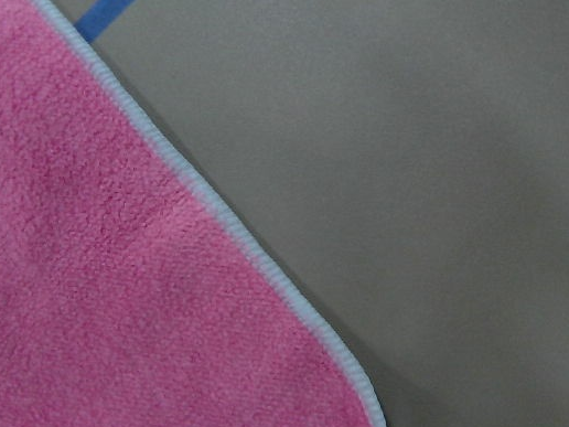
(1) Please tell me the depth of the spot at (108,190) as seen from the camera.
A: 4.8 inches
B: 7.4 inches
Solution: B
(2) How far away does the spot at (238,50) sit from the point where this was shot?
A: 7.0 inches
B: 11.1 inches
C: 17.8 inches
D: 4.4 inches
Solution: A
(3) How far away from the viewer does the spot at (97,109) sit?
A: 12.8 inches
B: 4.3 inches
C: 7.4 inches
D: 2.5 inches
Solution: C
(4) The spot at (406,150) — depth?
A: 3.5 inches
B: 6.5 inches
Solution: B
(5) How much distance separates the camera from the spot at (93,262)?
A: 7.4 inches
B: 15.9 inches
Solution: A
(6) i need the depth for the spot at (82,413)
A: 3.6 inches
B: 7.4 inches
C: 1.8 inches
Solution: B
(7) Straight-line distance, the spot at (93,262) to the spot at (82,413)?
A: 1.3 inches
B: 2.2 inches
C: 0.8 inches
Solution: B
